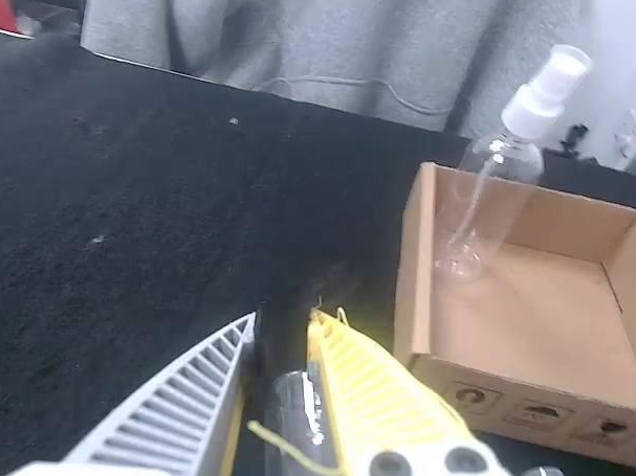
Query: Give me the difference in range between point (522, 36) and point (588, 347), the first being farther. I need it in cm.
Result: Roughly 21.9 centimetres farther from the camera.
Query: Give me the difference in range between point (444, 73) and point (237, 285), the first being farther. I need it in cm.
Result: Roughly 25.5 centimetres farther from the camera.
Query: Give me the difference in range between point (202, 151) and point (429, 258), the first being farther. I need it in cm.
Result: Roughly 12.0 centimetres farther from the camera.
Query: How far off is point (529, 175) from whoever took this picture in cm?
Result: That's 25.7 centimetres.
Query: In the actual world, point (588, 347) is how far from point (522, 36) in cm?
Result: 35.6 centimetres or so.
